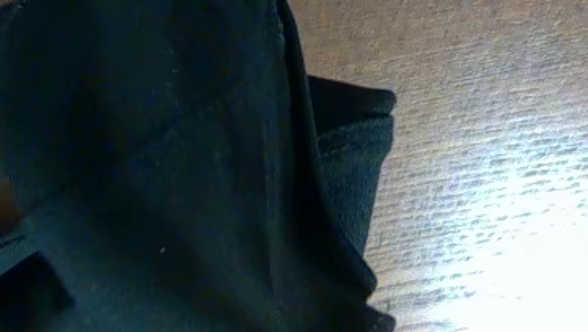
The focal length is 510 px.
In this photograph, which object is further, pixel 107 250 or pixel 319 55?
pixel 107 250

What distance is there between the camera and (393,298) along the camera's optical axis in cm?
17.2

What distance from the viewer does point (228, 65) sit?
0.147 metres

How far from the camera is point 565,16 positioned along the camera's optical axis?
0.139 metres

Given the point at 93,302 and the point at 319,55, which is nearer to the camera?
the point at 319,55

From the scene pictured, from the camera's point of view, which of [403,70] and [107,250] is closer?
[403,70]

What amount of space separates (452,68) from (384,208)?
48 mm

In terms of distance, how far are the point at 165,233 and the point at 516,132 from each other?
0.373ft

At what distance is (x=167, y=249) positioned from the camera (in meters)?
0.165

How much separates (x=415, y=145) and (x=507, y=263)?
54 mm

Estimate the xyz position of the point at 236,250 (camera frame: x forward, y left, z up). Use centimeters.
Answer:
(16.4, 1.8, -2.7)

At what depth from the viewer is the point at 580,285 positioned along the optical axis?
17.0cm

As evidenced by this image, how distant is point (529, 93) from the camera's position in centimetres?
14.8

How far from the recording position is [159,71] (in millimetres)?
150

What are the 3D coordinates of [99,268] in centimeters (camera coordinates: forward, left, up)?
(16.7, 6.1, -3.3)

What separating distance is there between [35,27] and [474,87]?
4.98 inches

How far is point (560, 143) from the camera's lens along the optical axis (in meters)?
0.153

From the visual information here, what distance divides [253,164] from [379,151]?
0.125 ft

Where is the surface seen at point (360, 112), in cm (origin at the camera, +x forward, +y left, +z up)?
(15.0, -2.0, 1.6)

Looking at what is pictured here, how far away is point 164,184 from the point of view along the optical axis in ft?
0.524

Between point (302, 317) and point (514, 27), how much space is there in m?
0.110
